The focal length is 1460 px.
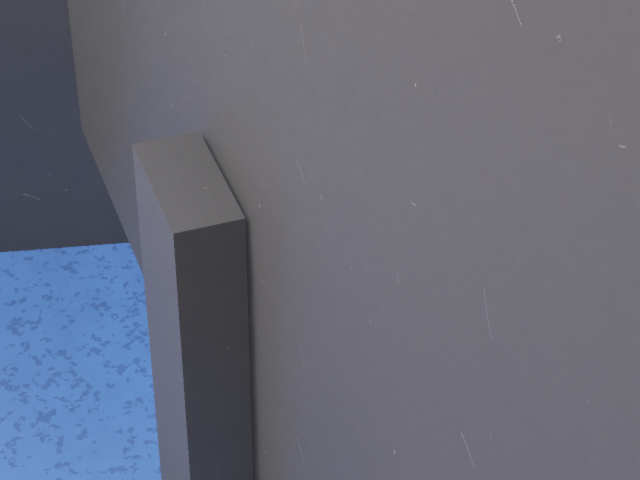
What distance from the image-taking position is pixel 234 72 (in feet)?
1.536

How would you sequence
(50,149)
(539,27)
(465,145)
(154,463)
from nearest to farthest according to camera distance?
(539,27) < (465,145) < (154,463) < (50,149)

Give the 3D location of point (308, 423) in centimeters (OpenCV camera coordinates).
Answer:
(-0.4, 5.9, 47.2)

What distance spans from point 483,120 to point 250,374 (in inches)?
10.68

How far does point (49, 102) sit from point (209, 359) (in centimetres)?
37.4

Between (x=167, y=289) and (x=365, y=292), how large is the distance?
148mm

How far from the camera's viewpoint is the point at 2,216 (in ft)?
2.958

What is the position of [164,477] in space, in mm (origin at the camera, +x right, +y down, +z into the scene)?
(-66, 101, 622)

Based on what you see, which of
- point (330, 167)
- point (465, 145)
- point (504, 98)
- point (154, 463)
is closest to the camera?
point (504, 98)

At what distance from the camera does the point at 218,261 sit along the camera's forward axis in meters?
0.497

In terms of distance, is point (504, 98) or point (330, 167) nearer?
point (504, 98)

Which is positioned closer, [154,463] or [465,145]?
[465,145]

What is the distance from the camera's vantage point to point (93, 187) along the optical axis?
89.7 cm

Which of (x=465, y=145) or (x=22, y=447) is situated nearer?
(x=465, y=145)

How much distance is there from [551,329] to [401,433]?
111mm

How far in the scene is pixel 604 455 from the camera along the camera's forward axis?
266 millimetres

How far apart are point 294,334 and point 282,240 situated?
3.2cm

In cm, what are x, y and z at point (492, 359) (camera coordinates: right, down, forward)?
(3.6, 2.5, 30.8)

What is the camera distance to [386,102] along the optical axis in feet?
1.107

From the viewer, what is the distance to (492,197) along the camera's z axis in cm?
29.0

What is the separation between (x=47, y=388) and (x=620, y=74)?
0.636m

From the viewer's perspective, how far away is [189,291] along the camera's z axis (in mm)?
500

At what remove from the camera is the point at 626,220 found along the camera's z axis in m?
0.239
